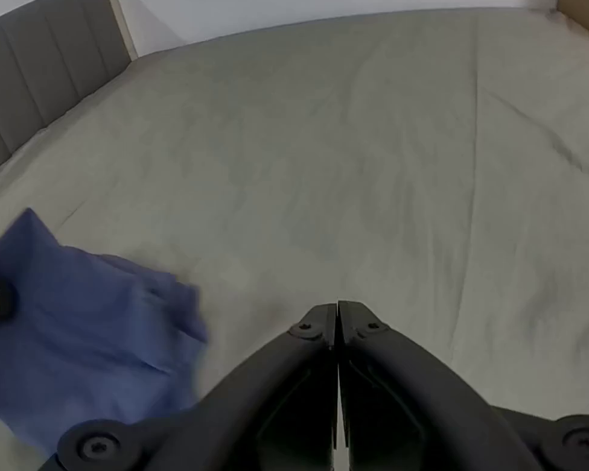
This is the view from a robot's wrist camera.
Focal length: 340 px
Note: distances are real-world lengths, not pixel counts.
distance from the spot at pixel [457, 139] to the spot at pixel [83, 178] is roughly 55 cm
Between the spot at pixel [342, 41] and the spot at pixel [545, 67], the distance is 44 cm.
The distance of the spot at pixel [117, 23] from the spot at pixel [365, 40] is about 97 cm.
